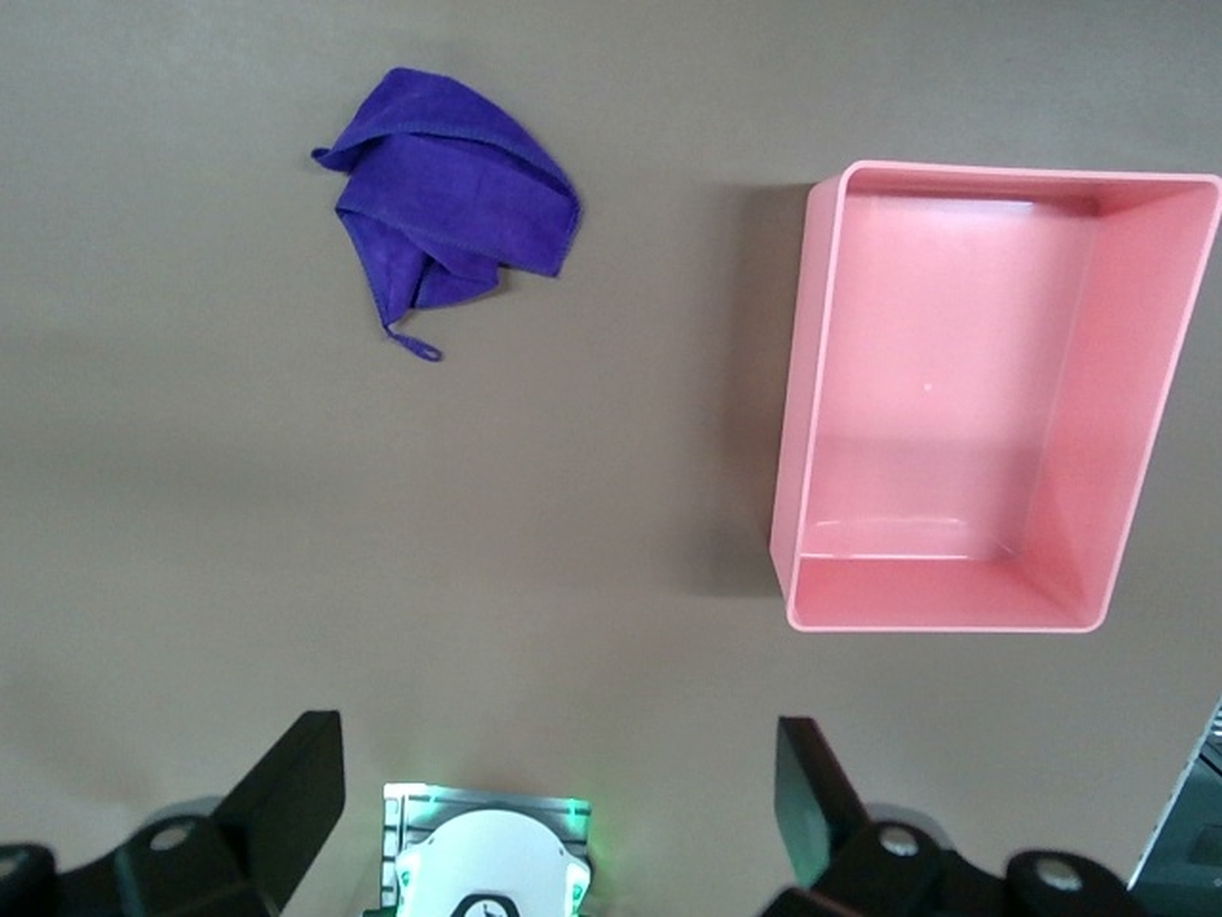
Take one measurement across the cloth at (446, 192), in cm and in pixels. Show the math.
Real size ≈ 15.0 cm
Opposite edges: (358, 255), (528, 134)
Size in pixels = √((528 - 358)² + (255 - 134)²) = 209 px
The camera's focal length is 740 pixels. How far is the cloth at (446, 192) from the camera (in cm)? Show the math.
Depth = focal length · real size / size in pixels = 740 · 15.0 / 209 = 53.1 cm
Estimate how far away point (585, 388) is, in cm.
58.2
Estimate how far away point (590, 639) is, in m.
0.66
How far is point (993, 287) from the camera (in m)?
0.57
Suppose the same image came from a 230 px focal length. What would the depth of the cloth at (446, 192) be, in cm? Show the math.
Depth = focal length · real size / size in pixels = 230 · 15.0 / 209 = 16.5 cm
